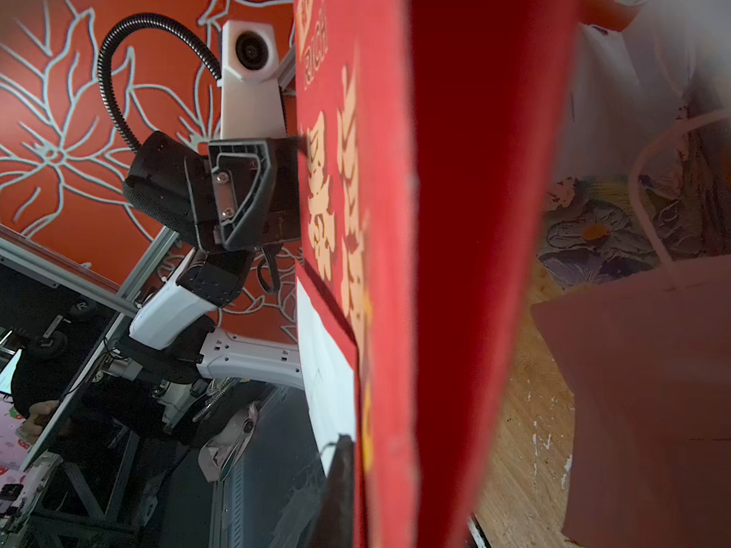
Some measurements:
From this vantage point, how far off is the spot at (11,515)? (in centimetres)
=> 251.2 centimetres
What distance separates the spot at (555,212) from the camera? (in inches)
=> 10.4 inches
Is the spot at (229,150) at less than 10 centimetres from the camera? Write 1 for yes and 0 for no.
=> 0
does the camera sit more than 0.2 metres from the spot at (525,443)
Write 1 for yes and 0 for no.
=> 1
